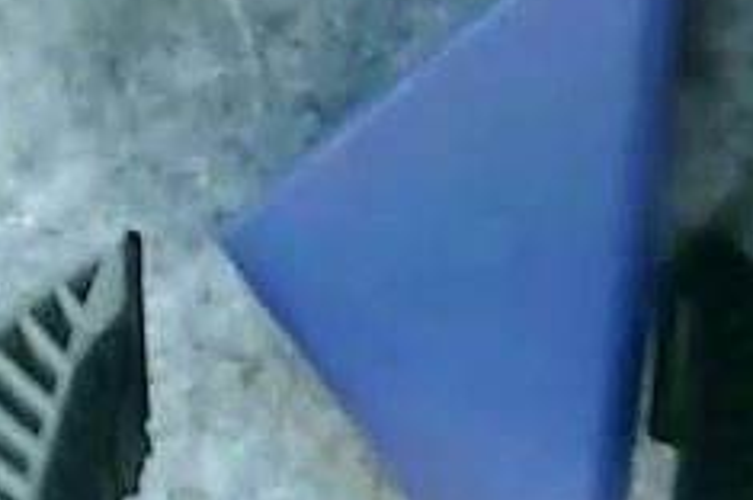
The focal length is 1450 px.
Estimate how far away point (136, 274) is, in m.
0.12
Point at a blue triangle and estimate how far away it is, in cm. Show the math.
Position in the image: (456, 254)
Edges: (225, 228), (652, 281)
Apparent size = √((652 − 225)² + (281 − 228)²) = 430 px
Actual size ≈ 3.1 cm
Distance = focal length × actual size / apparent size = 1450 × 3.1 / 430 = 10.5 cm
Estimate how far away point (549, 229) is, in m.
0.10
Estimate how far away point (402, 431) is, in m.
0.11
